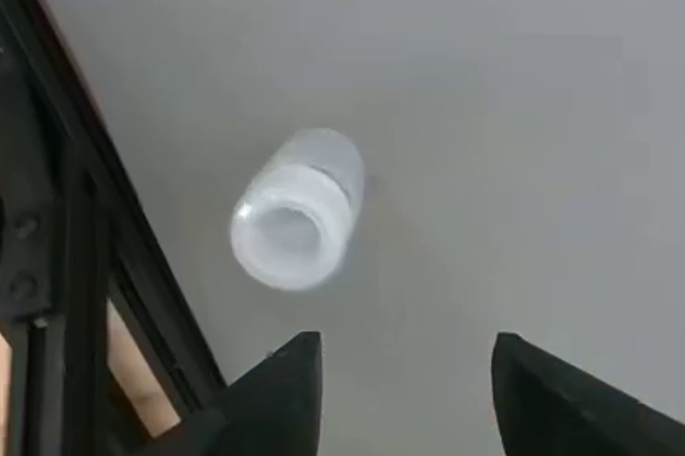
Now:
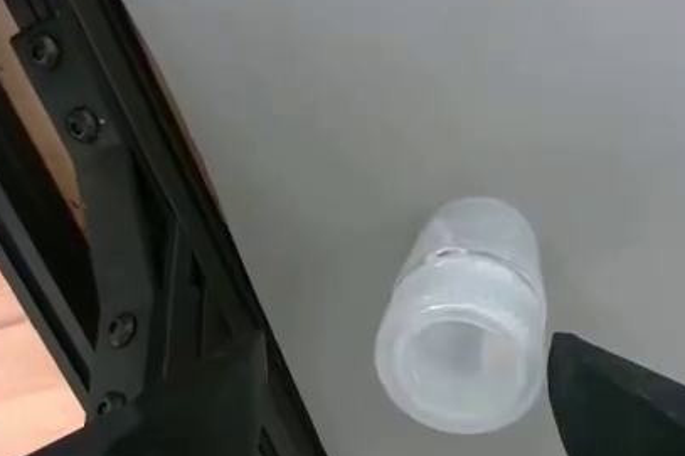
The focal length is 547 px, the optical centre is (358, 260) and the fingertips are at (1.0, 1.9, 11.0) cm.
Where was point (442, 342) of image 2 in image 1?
[279, 222]
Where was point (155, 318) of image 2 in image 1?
[56, 219]
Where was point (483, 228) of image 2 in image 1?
[321, 152]
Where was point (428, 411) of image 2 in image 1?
[263, 271]
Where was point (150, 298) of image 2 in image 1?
[51, 200]
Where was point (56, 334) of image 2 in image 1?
out of view
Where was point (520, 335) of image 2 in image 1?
[333, 224]
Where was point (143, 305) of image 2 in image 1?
[45, 204]
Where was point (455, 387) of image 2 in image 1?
[283, 253]
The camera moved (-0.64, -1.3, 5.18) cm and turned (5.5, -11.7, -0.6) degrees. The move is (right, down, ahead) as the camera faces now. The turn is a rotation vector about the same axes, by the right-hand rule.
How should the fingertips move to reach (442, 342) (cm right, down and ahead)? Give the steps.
In image 1: (279, 222)
Lens distortion: small
With the camera's turn undone = (279, 222) rotated by (-5.5, 11.7, 0.6) degrees = (392, 275)
Disparity in y = 275 - 342 = -67 px
Pixels from centre = 275 - 260 = 15 px
Depth = (focal length · move down - pixels from centre · move ahead) / disparity = (547 · (-1.3) - 15 · 5.18) / (-67) = (-711.1 - 77.7) / (-67) = -788.8 / (-67) = 11.8 cm
Right of the camera = (x - centre x) · depth / focal length = (442 - 358) · 11.8 / 547 = 1.8 cm
Down from the camera = (y - centre y) · depth / focal length = (342 - 260) · 11.8 / 547 = 1.8 cm
From the fingertips = (right, down, depth) - fingertips = (1.8, 1.8, 11.8) - (1.0, 1.9, 11.0) = (0.8, -0.1, 0.8) cm
If I closed now, would that point be between the fingertips? maybe
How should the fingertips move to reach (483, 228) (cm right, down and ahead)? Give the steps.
In image 1: (321, 152)
Lens distortion: small
With the camera's turn undone = (321, 152) rotated by (-5.5, 11.7, 0.6) degrees = (434, 206)
Disparity in x = 434 - 483 = -49 px
Pixels from centre = 434 - 358 = 76 px
Depth = (focal length · move right - pixels from centre · move ahead) / disparity = (547 · (-0.64) - 76 · 5.18) / (-49) = (-350.08 - 393.68) / (-49) = -743.76 / (-49) = 15.2 cm
Right of the camera = (x - centre x) · depth / focal length = (483 - 358) · 15.2 / 547 = 3.5 cm
Down from the camera = (y - centre y) · depth / focal length = (228 - 260) · 15.2 / 547 = -0.9 cm
From the fingertips = (right, down, depth) - fingertips = (3.5, -0.9, 15.2) - (1.0, 1.9, 11.0) = (2.5, -2.8, 4.2) cm
If I closed now, would that point be between the fingertips? no
